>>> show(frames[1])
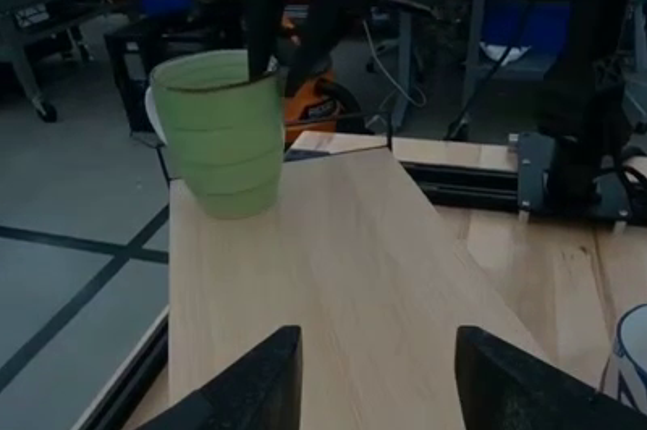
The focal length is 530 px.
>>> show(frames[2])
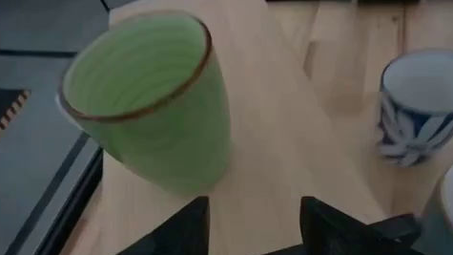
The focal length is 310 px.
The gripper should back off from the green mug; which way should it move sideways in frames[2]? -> right
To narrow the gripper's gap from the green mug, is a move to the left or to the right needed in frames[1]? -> left
